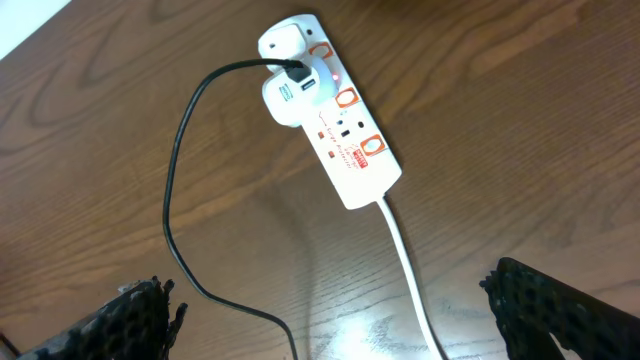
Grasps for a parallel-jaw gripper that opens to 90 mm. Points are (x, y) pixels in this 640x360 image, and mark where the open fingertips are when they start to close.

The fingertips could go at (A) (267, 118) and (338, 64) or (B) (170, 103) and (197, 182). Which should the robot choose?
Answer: A

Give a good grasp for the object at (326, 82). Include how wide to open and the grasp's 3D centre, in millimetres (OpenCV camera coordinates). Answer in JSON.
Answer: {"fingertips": [[284, 51], [315, 133]], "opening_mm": 87, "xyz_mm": [-17, -84, 315]}

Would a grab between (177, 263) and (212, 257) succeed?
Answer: Yes

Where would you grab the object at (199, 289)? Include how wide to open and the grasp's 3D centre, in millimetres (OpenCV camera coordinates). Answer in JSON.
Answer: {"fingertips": [[175, 267], [215, 255]], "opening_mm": 53, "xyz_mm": [-130, 89, 347]}

